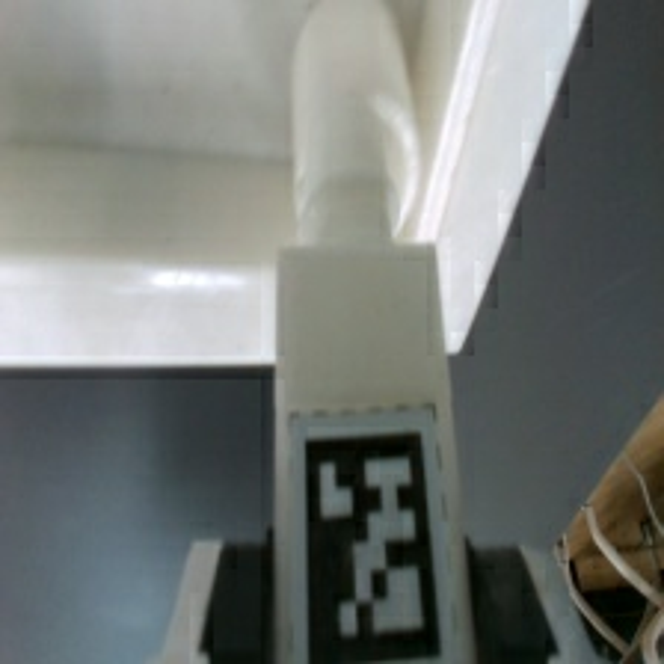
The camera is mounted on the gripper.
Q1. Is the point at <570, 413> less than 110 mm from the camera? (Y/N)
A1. N

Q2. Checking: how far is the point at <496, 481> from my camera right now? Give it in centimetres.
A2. 28.3 cm

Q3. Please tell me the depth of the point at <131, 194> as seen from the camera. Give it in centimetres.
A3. 13.5 cm

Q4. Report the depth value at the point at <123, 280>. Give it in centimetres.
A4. 13.2 cm

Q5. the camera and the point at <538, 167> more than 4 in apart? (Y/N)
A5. Y

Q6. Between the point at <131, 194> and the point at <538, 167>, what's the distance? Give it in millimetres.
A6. 137 mm

